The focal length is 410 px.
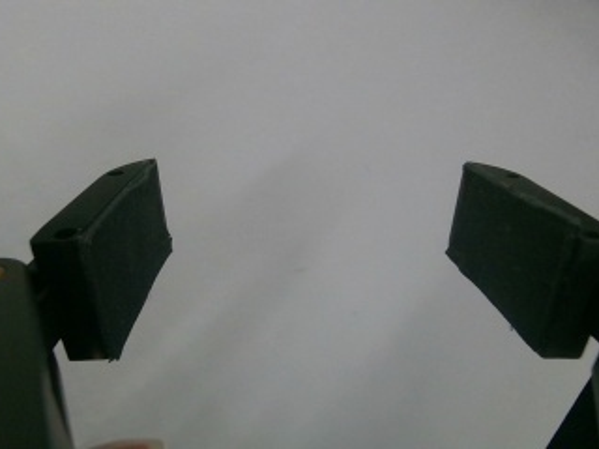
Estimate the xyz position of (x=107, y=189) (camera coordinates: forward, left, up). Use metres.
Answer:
(0.087, 0.042, 0.008)

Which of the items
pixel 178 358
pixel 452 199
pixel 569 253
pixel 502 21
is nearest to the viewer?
pixel 569 253

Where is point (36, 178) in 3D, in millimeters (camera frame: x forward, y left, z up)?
(173, 116, 20)

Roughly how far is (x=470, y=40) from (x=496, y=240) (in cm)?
21.6

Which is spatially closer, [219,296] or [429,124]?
[219,296]

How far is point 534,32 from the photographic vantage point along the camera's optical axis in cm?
27.7

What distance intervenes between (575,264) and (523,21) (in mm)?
269

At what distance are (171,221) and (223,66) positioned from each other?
9.3cm

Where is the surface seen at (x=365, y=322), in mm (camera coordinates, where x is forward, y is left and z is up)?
(178, -29, -43)

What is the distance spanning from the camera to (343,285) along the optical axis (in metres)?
0.182

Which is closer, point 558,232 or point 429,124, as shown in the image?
point 558,232

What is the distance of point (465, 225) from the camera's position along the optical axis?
10.5 cm

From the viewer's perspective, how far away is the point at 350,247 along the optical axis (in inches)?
7.47

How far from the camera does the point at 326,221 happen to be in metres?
0.193

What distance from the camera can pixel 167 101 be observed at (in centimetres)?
20.2

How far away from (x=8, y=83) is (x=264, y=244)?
0.146 m

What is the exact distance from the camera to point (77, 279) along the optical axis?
0.236ft

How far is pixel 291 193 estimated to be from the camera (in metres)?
0.195

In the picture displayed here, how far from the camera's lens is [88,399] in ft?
0.484

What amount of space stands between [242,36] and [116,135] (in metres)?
0.092

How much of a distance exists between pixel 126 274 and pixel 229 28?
0.611 ft

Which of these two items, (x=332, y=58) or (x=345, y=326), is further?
(x=332, y=58)

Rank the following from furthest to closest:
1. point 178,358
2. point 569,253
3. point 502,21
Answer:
1. point 502,21
2. point 178,358
3. point 569,253
